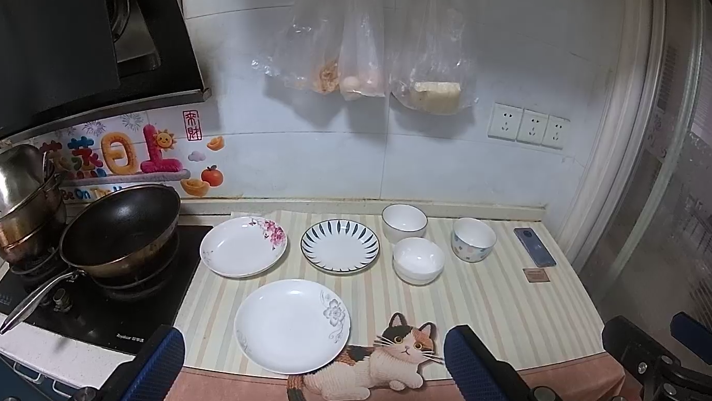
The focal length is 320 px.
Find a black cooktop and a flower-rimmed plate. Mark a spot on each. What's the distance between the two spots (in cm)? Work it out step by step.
Black cooktop: at (99, 320), depth ~ 59.2 cm
Flower-rimmed plate: at (291, 325), depth ~ 61.2 cm
Gap across the image ~ 45.6 cm
Depth gap = 61.2 - 59.2 = 2.0 cm
Distance = sqrt(gap across the image**2 + depth gap**2) = sqrt(45.6**2 + 2.0**2) = 45.6 cm
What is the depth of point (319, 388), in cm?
51.1
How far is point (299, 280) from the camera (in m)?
0.68
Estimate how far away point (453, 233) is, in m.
0.74
